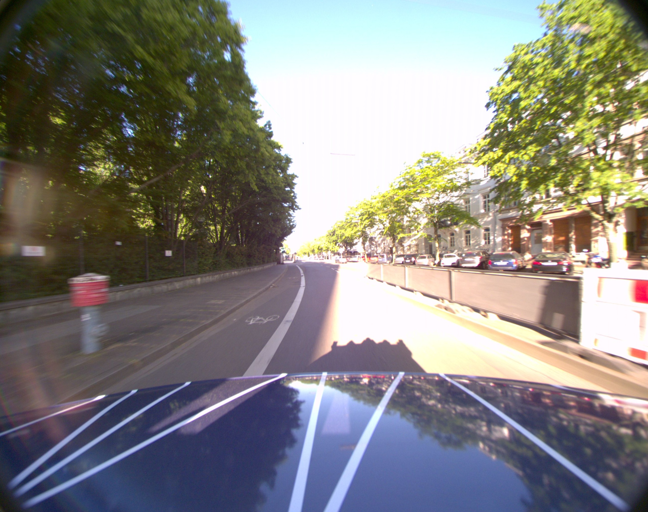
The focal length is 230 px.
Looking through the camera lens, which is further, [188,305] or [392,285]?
[392,285]

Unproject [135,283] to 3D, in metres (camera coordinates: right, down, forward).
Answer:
(-7.44, 0.96, 8.92)

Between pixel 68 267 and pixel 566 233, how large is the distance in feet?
96.9

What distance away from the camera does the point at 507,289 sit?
415 cm

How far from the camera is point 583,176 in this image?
11347mm

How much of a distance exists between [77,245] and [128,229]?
305cm

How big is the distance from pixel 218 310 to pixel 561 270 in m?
18.3

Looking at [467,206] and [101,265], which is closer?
[101,265]

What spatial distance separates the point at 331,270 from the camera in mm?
23049

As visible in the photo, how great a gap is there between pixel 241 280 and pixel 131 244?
6.94 metres

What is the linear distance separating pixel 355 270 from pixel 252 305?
577 inches

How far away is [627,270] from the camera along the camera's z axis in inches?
561

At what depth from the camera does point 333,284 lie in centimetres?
1270

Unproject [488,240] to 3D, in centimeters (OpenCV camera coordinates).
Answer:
(1801, -202, 2505)

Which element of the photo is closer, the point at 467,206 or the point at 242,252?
the point at 242,252

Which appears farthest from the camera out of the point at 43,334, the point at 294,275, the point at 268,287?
the point at 294,275

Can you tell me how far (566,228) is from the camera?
1812cm

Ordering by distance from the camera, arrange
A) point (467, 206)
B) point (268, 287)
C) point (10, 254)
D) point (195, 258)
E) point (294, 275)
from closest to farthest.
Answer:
point (10, 254) < point (268, 287) < point (195, 258) < point (294, 275) < point (467, 206)

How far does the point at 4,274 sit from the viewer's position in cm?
553

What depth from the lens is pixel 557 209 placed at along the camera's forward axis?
1820 centimetres

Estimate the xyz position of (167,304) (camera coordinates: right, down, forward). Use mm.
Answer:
(-5500, 1588, 7938)

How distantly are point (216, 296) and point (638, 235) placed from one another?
26.3 meters

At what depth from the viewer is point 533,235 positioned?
2072 centimetres
